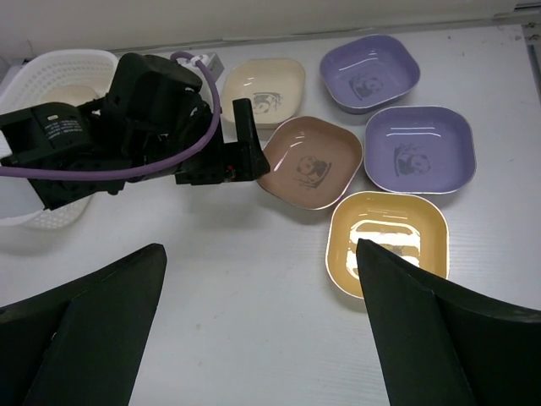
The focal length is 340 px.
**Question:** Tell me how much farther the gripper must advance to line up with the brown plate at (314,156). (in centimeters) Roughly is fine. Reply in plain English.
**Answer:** The forward distance from the fingertips along the gripper's pointing direction to the brown plate at (314,156) is 31 cm.

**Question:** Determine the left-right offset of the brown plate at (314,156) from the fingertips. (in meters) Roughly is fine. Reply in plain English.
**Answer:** The off-center distance of the brown plate at (314,156) from the gripper centerline is 0.07 m to the right.

